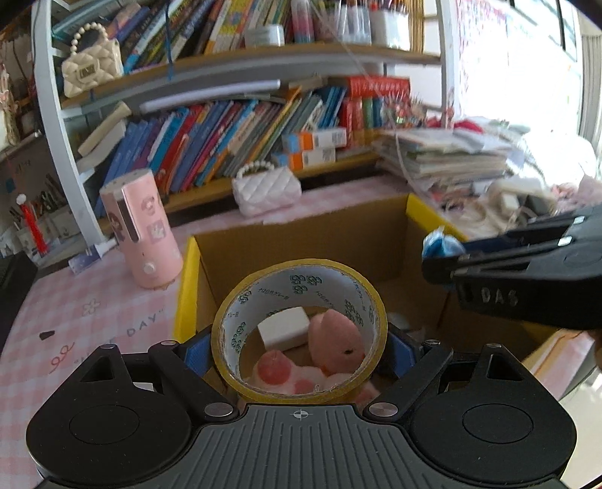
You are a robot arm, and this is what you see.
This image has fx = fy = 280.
Estimate the camera's range to point (330, 223). 280 millimeters
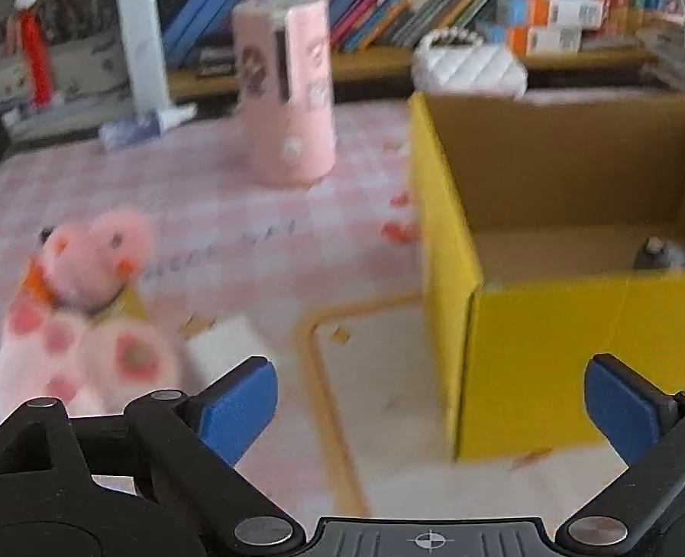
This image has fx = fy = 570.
Estimate the camera's range to point (175, 33). 663 millimeters
